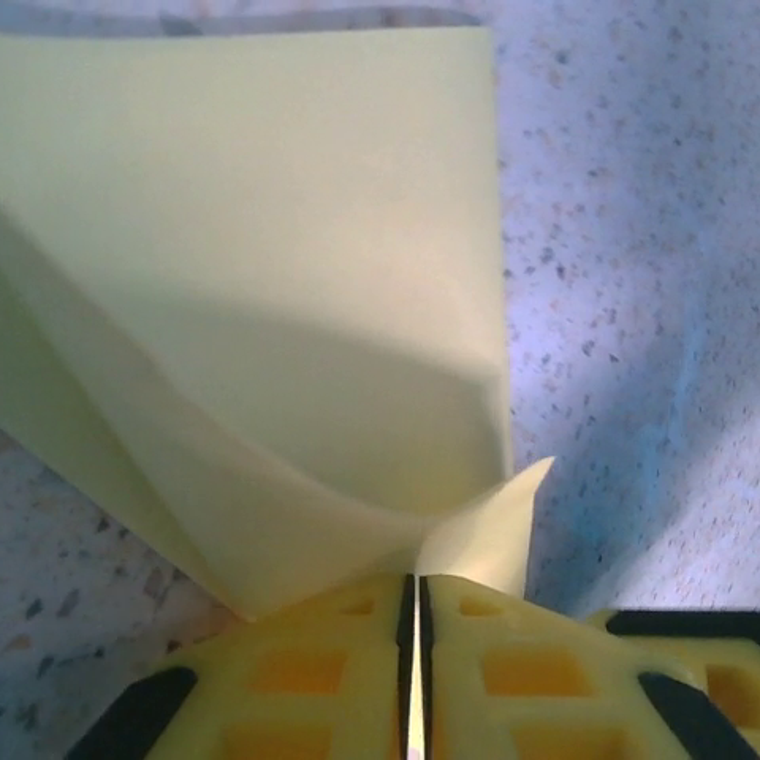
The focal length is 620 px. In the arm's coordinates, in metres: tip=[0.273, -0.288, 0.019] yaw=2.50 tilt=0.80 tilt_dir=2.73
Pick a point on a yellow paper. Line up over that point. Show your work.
Yellow paper: pixel (203, 262)
Where the gripper would land: (379, 580)
Gap right in the picture ~ -0.024 m
Gap up in the picture ~ 0.053 m
Picture right, in the arm's axes = (cos(yaw), sin(yaw)) = (cos(2.50), sin(2.50)) = (-0.801, 0.598)
Picture up, in the arm's axes = (-sin(yaw), cos(yaw)) = (-0.598, -0.801)
Move = gap right * picture right + gap up * picture up = -0.024 * (-0.801, 0.598) + 0.053 * (-0.598, -0.801) = (-0.012, -0.057) m
New position = tip + move = (0.273, -0.288) + (-0.012, -0.057) = (0.261, -0.345) m
Length of the move = sqrt((-0.012)**2 + (-0.057)**2) = 0.058 m
Lined up before moving (within 0.02 m)? 0.058 >= 0.02, so no
